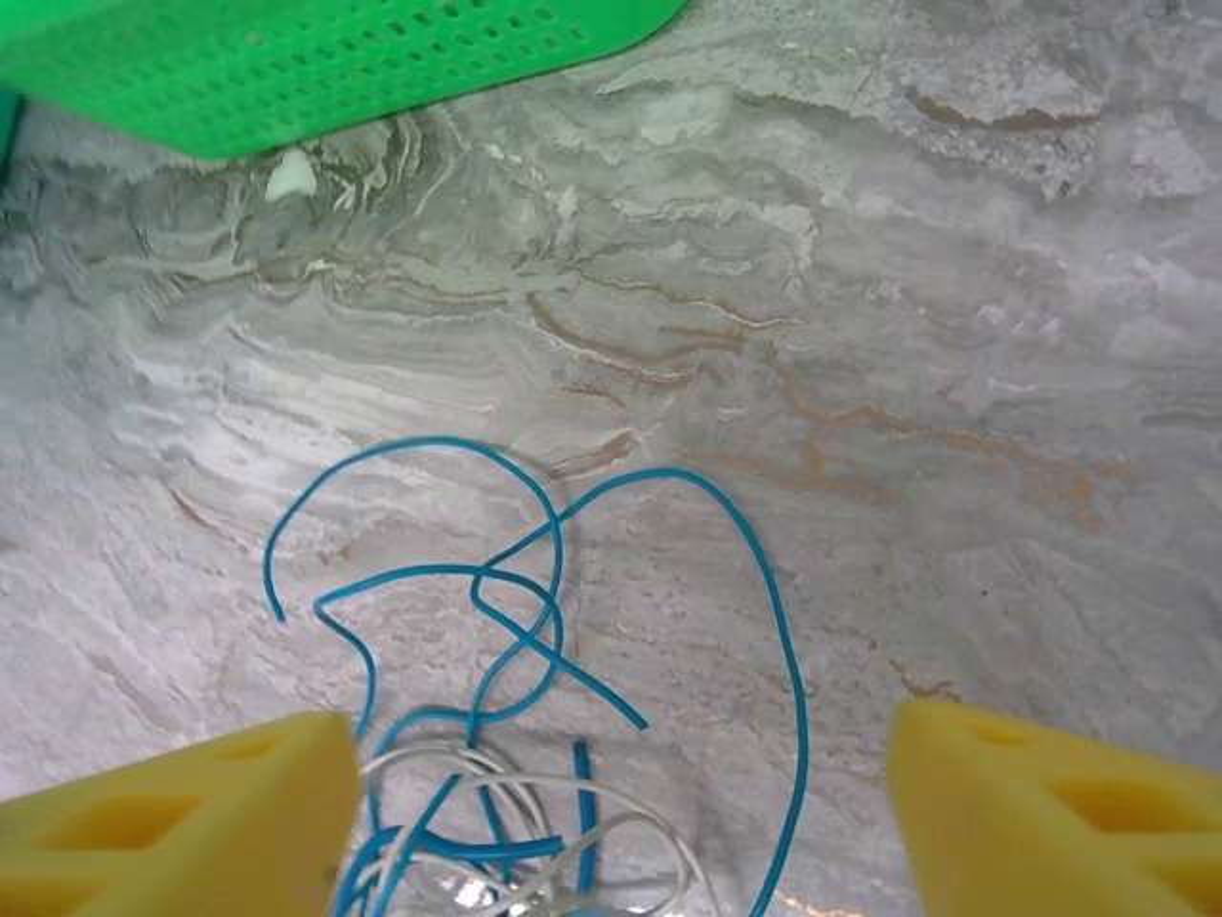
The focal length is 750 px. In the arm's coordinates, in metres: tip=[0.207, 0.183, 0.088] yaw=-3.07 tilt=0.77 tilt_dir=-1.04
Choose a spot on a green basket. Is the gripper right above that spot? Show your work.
Green basket: at (205, 77)
Spot straight below the gripper: (757, 697)
Error right in the picture ≈ -0.120 m
Error up in the picture ≈ 0.154 m
Picture right, in the arm's axes = (cos(yaw), sin(yaw)) = (cos(-3.07), sin(-3.07)) = (-0.997, -0.072)
Picture up, in the arm's axes = (-sin(yaw), cos(yaw)) = (0.072, -0.997)
Move = error right · picture right + error up · picture up = -0.120 · (-0.997, -0.072) + 0.154 · (0.072, -0.997) = (0.131, -0.145) m
New position = tip + move = (0.207, 0.183) + (0.131, -0.145) = (0.338, 0.038) m
Distance to move = √(0.131² + (-0.145)²) = 0.195 m
Lined up (within 0.02 m)? 0.195 ≥ 0.02, so no
